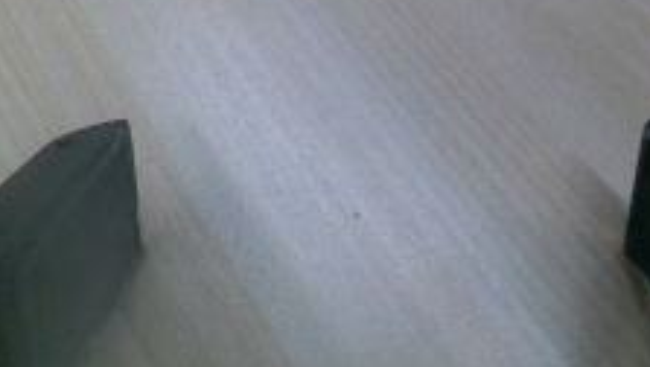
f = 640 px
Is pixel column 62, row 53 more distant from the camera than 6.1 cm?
Yes.
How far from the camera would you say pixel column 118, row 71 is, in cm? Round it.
12 cm.
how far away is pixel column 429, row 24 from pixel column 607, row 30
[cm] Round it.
3 cm.
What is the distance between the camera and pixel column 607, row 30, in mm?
119 mm.
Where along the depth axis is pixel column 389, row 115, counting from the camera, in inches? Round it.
4 in.
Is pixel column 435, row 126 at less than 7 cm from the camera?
No.
